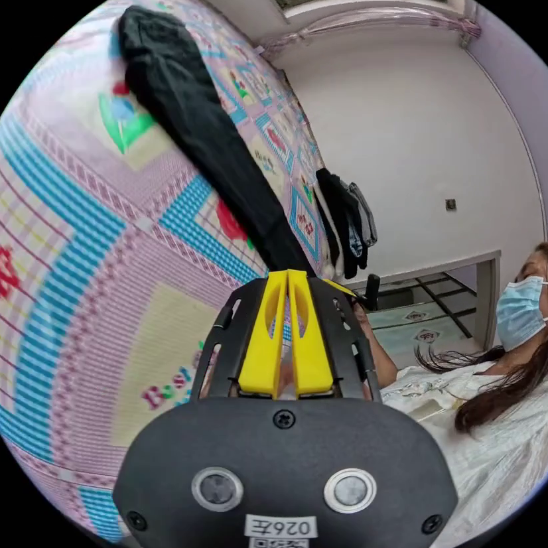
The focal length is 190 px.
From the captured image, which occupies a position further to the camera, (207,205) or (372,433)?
(207,205)

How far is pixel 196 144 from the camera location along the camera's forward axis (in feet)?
0.75

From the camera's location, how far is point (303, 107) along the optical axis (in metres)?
1.09

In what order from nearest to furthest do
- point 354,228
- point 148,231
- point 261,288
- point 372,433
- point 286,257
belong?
point 372,433
point 261,288
point 148,231
point 286,257
point 354,228

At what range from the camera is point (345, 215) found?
741 mm

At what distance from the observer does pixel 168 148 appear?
19.0cm

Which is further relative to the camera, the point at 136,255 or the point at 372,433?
the point at 136,255

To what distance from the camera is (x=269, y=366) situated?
0.07 meters

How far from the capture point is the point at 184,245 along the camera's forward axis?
197 mm

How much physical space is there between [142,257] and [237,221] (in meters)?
0.16

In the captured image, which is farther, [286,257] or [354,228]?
[354,228]

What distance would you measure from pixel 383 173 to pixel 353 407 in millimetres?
1396

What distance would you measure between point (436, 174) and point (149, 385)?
1.58 meters

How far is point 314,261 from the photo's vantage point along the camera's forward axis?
59.2cm

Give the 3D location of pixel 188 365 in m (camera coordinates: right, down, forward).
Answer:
(-0.089, 0.091, 0.167)

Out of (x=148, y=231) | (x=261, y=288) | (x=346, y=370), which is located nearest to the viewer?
(x=346, y=370)

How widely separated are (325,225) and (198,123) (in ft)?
2.25

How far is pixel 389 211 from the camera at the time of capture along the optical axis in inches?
42.40

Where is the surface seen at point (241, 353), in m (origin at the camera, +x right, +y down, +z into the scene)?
(-0.014, 0.033, 0.073)

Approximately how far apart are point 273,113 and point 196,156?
0.63 meters

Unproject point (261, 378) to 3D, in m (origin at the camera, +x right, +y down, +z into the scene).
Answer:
(-0.006, 0.039, 0.064)

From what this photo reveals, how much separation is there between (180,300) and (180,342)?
0.04 metres

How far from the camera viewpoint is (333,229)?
2.625 ft
